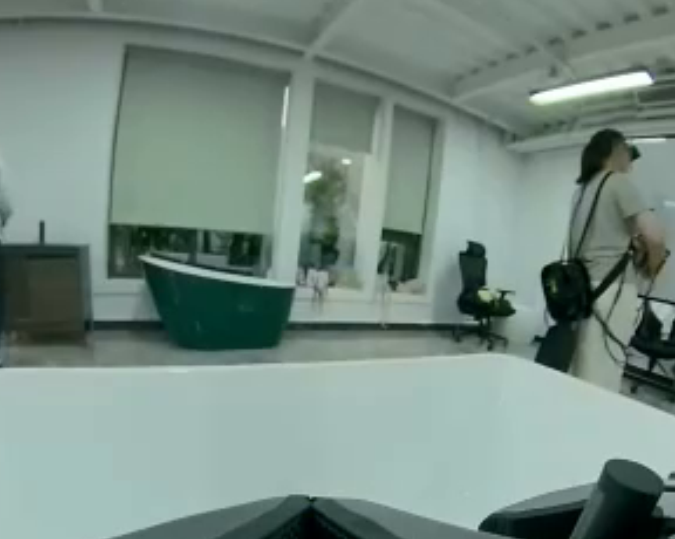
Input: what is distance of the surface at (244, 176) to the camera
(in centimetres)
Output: 332.6 centimetres
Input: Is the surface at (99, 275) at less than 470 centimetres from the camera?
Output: yep
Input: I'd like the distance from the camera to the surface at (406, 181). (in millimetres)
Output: 4139 millimetres
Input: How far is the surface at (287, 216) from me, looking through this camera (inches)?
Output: 135.6 inches
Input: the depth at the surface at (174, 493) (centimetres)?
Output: 45.4 centimetres
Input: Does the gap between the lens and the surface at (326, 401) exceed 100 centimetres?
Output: nope
